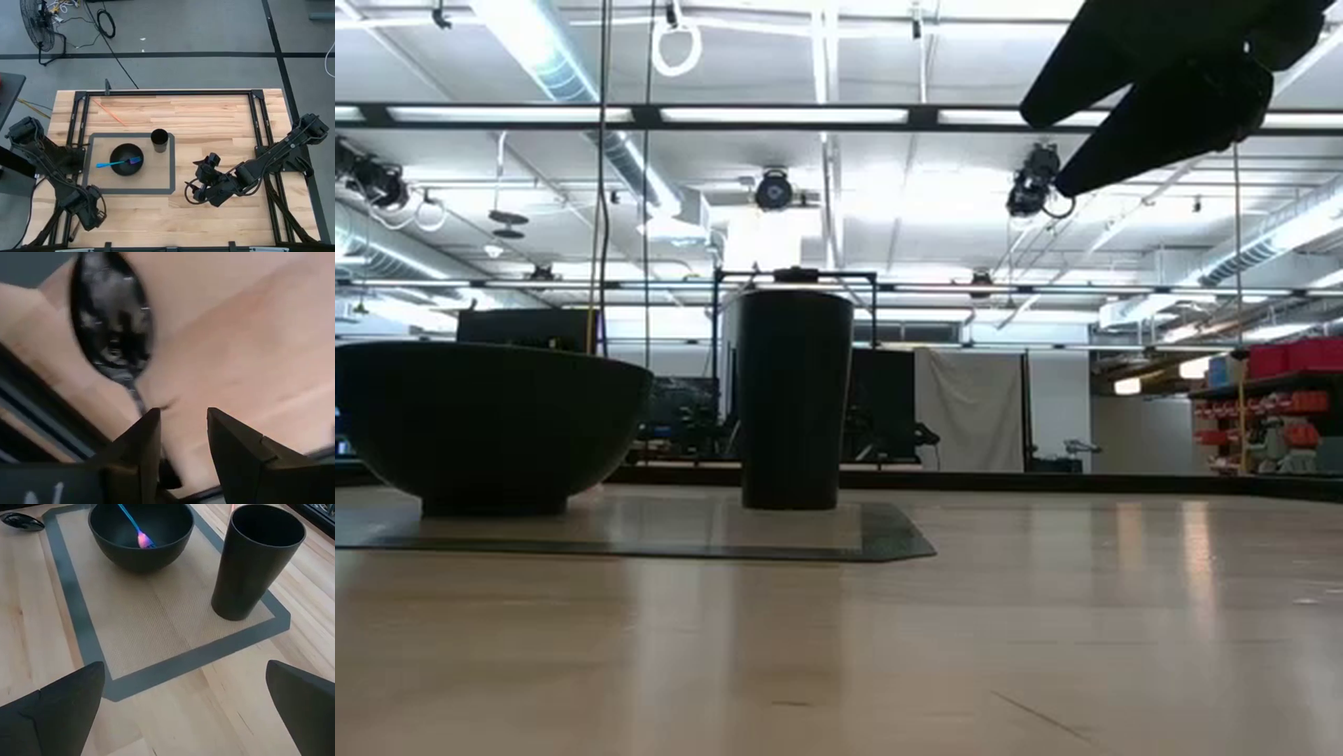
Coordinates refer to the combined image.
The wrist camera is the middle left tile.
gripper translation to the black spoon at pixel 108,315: Left: 4.2cm; up: 4.6cm; forward: 3.3cm
